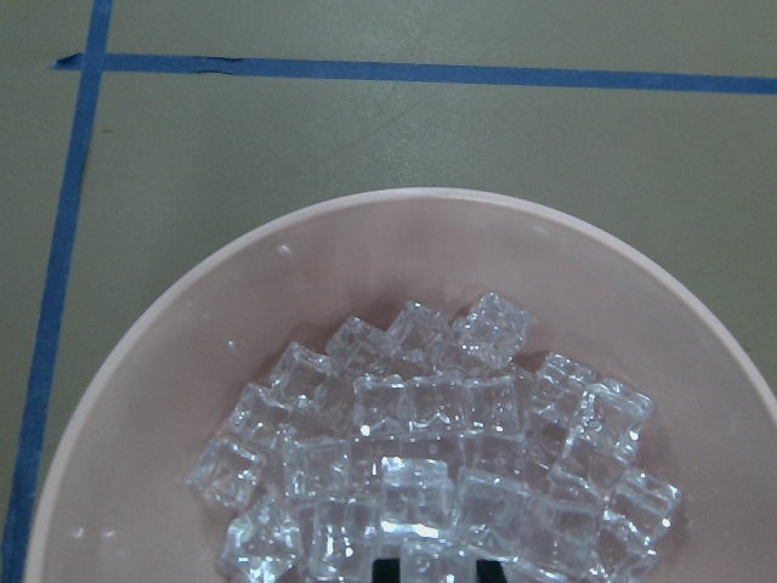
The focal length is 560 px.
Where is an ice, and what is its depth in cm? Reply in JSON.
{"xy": [225, 474], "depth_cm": 20.1}
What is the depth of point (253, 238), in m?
0.16
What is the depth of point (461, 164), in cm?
27.5
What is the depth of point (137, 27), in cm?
28.4
